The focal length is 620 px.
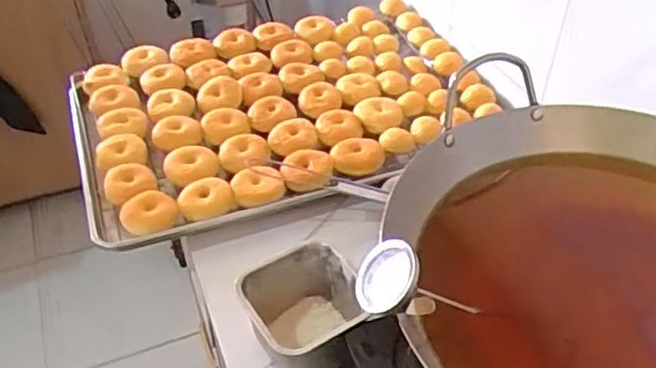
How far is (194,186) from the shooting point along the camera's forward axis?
2.625ft

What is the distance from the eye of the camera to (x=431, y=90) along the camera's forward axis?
93.7 cm

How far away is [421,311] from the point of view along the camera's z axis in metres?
0.458

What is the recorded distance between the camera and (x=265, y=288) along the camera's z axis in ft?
2.184

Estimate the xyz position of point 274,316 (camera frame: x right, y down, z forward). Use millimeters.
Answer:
(-60, 147, 683)

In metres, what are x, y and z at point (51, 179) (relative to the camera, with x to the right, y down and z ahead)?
(-0.712, -0.013, 1.606)

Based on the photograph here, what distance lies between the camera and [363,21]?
1063 millimetres

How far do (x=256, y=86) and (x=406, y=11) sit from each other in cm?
32.1

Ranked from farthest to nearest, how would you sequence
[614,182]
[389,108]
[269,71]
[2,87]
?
[2,87]
[269,71]
[389,108]
[614,182]

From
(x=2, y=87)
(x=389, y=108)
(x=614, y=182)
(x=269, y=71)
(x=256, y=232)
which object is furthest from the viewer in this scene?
(x=2, y=87)

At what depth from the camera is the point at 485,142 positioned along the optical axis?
1.939ft

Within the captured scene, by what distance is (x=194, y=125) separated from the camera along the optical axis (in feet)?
2.920

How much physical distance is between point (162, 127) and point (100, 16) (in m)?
1.003

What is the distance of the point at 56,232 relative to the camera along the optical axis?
1619 millimetres

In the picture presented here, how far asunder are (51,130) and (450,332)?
1.366 meters

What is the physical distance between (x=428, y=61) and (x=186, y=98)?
393 millimetres

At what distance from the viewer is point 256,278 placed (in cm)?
65.6

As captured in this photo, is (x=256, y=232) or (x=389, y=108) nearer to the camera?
(x=256, y=232)

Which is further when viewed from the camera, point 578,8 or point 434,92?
point 434,92

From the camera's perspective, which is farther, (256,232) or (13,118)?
(13,118)

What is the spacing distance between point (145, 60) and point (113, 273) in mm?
749

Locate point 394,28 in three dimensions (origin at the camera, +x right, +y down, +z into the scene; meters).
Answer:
(0.119, -0.280, 1.108)

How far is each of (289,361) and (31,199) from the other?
4.128 ft
